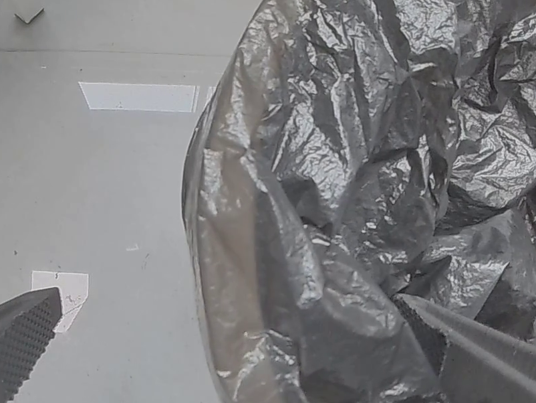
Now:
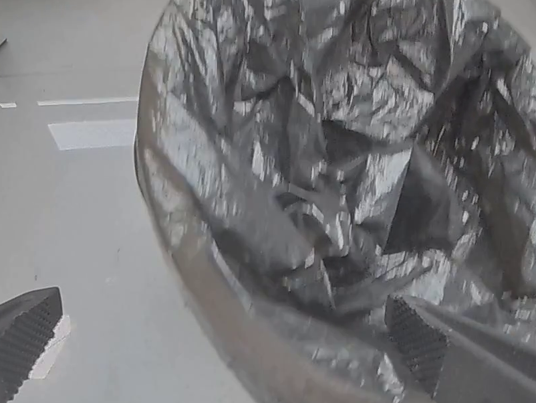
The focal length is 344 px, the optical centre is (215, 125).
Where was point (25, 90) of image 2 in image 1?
[59, 67]
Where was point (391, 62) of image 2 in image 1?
[507, 108]
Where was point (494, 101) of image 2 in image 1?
out of view
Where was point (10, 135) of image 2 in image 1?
[40, 116]
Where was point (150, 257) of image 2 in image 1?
[181, 265]
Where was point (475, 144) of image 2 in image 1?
out of view
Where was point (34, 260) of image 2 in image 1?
[56, 256]
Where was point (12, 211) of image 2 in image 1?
[36, 201]
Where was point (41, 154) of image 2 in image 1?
[71, 141]
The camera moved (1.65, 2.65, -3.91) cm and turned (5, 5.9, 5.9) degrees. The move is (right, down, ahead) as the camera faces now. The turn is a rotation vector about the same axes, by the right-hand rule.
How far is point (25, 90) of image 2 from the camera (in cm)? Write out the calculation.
Same point in image 1: (59, 67)
Lens distortion: too large to triangulate
Depth by eye ~ 35.4 cm
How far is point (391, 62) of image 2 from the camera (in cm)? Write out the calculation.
Same point in image 1: (507, 108)
Lens distortion: too large to triangulate
Depth by eye ~ 18.8 cm
